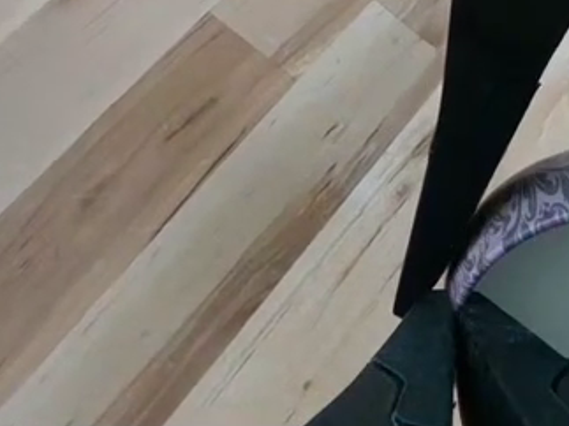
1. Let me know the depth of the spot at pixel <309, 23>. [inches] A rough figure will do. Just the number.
9
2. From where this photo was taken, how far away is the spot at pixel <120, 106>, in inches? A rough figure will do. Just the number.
9
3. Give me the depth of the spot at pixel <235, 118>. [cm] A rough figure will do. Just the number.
23
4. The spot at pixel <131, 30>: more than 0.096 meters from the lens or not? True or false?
True.
